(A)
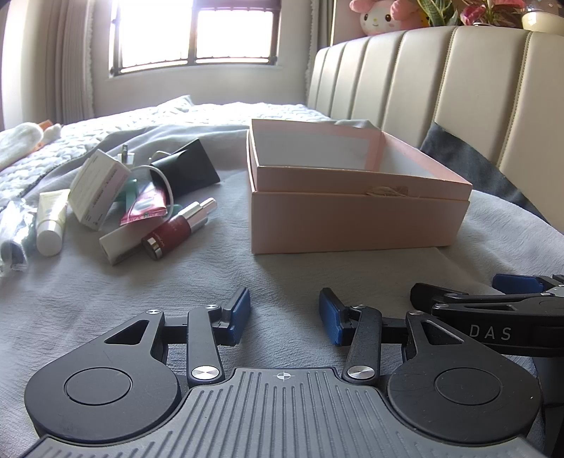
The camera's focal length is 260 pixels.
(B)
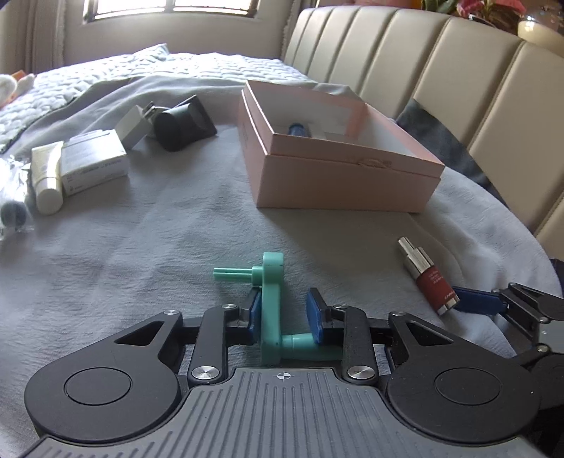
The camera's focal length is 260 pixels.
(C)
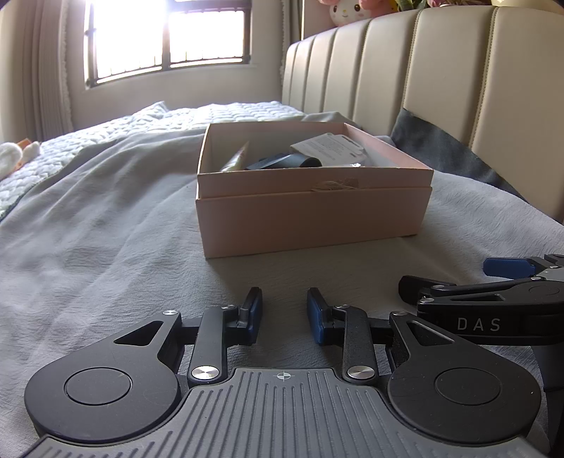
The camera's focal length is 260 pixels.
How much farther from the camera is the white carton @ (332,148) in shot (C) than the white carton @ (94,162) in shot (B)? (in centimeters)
11.6
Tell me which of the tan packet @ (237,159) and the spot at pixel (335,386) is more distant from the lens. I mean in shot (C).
tan packet @ (237,159)
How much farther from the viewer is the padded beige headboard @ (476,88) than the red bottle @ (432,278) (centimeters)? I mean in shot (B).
13.4
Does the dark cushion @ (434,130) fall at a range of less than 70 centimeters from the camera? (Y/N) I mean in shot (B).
Y
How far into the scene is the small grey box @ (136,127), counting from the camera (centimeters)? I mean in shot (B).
24.3
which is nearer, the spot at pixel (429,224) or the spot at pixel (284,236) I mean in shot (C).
spot at pixel (284,236)
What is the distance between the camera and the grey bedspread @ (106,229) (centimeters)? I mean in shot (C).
22.9
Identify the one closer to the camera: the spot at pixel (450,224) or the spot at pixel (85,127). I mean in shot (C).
spot at pixel (450,224)
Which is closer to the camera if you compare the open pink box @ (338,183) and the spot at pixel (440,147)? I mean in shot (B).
open pink box @ (338,183)
